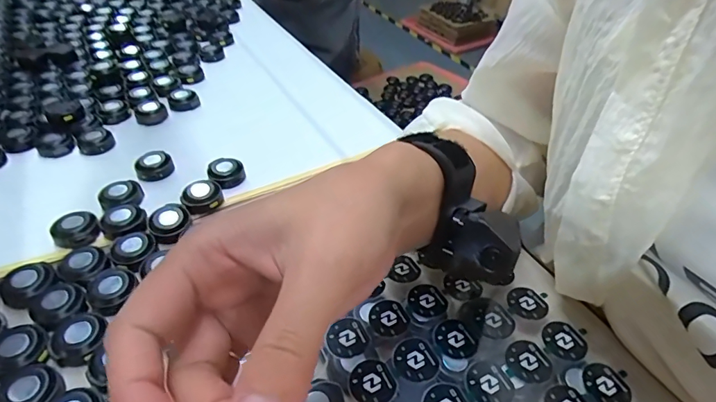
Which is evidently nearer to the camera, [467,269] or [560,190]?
[467,269]

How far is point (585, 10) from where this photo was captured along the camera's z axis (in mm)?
204

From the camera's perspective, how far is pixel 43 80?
46.0 centimetres

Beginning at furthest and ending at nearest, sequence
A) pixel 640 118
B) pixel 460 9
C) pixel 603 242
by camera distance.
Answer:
pixel 460 9
pixel 603 242
pixel 640 118

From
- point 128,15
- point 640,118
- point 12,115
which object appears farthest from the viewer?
point 128,15

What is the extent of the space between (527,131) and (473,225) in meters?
0.134

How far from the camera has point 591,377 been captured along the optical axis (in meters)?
0.231

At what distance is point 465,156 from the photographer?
238 mm

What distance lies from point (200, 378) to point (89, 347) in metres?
0.141

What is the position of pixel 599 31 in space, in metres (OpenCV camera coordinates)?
(0.111, -0.078, 0.198)

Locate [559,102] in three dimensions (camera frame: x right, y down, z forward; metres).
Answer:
(0.109, -0.054, 0.235)

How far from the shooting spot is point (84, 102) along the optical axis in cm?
42.5

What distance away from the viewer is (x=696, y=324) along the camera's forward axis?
0.218m

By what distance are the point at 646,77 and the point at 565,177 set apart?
6.8cm

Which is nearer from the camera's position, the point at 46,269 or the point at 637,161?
the point at 637,161

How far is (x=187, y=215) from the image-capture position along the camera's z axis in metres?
0.324

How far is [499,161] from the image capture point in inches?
11.18

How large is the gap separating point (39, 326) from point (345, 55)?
906 mm

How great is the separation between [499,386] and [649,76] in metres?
0.163

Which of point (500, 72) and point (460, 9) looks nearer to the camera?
point (500, 72)

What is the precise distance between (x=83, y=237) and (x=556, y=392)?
12.31 inches

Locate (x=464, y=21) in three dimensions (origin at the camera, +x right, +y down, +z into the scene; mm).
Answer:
(565, -955, 2296)

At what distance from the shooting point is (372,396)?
0.730 feet
